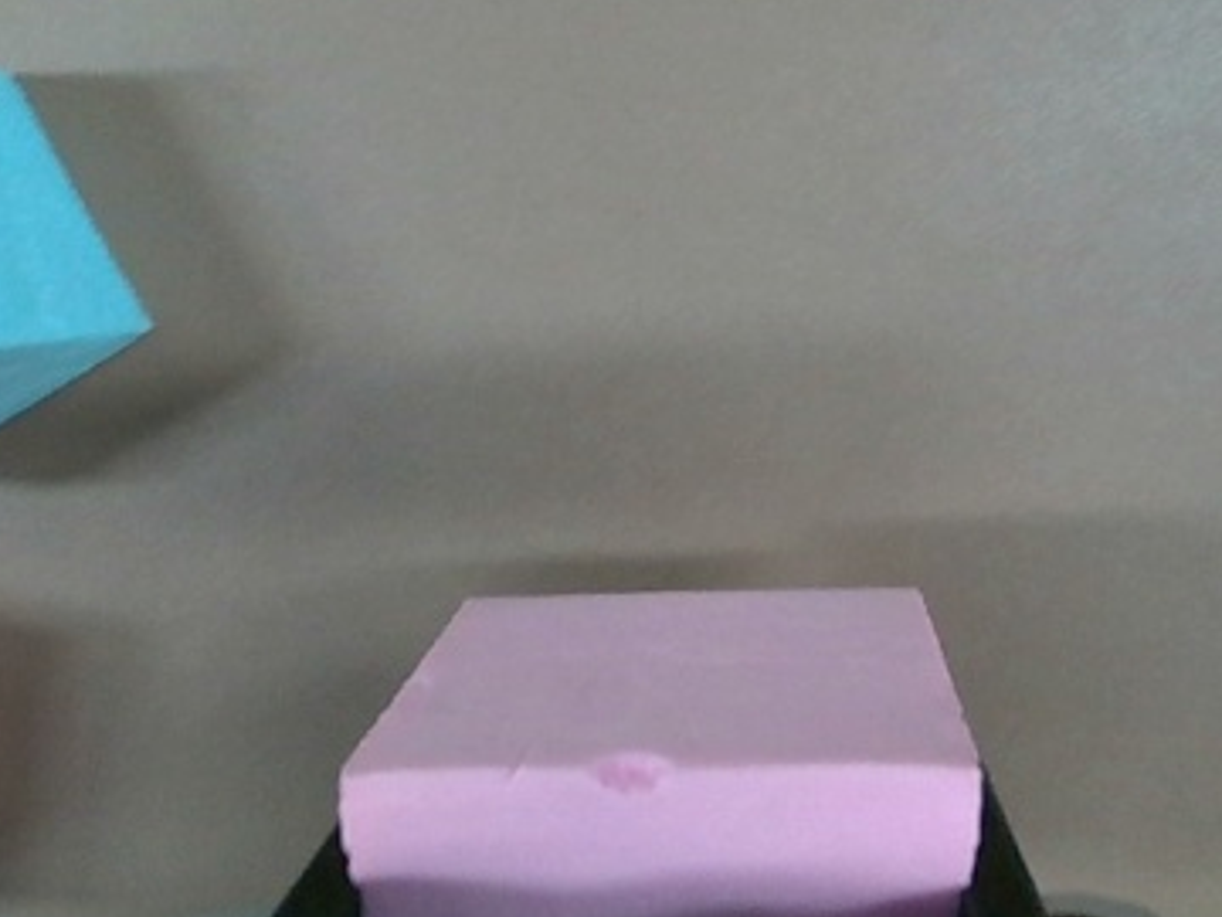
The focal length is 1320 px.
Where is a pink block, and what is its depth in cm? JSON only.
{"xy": [667, 830], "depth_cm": 12.3}
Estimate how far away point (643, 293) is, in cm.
25.2
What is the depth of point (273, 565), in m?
0.261
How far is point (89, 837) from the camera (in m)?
0.268
